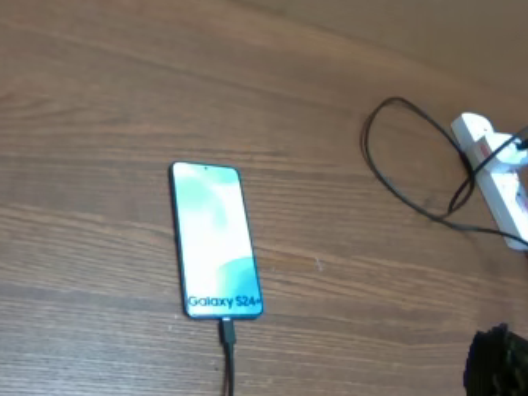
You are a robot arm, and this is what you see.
| the phone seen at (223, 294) L-R distance from jaws | 1.9 cm right. |
| gripper advance to level with the phone | 29.2 cm. |
